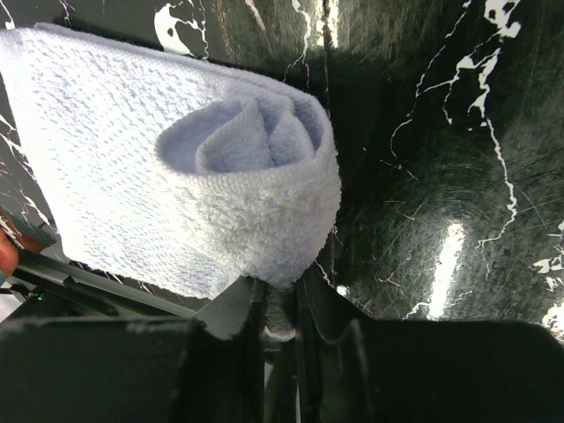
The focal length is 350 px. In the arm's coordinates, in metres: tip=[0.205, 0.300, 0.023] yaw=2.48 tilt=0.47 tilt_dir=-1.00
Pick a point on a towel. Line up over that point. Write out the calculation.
Towel: pixel (187, 172)
Where the gripper would land: (296, 236)
Gap right in the picture ≈ -0.014 m
Gap up in the picture ≈ 0.059 m
Picture right, in the arm's axes = (cos(yaw), sin(yaw)) = (cos(2.48), sin(2.48)) = (-0.789, 0.614)
Picture up, in the arm's axes = (-sin(yaw), cos(yaw)) = (-0.614, -0.789)
Move = gap right * picture right + gap up * picture up = -0.014 * (-0.789, 0.614) + 0.059 * (-0.614, -0.789) = (-0.025, -0.055) m
Goal = tip + move = (0.205, 0.300) + (-0.025, -0.055) = (0.180, 0.245) m
Length of the move = sqrt((-0.025)^2 + (-0.055)^2) = 0.060 m
Already lined up (within 0.02 m)? 0.060 >= 0.02, so no
